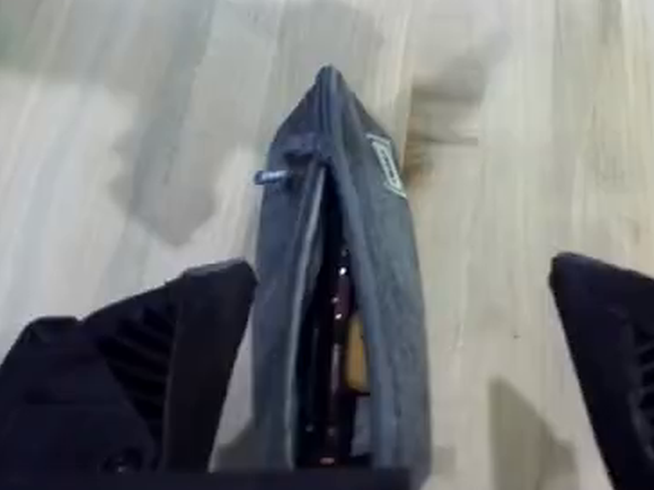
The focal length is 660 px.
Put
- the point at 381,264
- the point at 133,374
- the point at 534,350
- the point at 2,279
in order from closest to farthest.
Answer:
1. the point at 133,374
2. the point at 381,264
3. the point at 534,350
4. the point at 2,279

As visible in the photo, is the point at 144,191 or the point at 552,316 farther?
the point at 144,191

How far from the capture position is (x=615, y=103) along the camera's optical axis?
1.350 feet

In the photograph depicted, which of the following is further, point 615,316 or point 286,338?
point 286,338

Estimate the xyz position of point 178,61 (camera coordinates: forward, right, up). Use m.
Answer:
(0.432, -0.094, 0.118)

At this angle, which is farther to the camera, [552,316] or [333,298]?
[552,316]

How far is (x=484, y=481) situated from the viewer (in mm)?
340

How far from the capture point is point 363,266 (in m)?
0.284

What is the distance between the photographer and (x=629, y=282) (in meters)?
0.174

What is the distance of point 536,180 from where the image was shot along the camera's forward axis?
0.395 m

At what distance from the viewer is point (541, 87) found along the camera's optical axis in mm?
417

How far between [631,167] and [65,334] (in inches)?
13.68

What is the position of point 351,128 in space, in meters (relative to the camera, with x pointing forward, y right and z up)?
(0.320, 0.012, 0.057)

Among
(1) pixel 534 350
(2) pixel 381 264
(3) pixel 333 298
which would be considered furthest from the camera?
(1) pixel 534 350

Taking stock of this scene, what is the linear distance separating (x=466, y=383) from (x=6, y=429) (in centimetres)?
25.8

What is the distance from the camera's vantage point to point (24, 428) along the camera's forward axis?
14.6 cm

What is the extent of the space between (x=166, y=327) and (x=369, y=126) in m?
0.212

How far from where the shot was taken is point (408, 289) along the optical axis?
12.43 inches

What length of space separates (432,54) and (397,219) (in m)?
0.149

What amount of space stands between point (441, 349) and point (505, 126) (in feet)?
0.491

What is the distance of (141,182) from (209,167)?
0.133 ft

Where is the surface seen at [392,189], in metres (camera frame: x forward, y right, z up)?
(0.345, 0.035, 0.029)

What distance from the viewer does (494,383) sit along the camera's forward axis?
14.04 inches
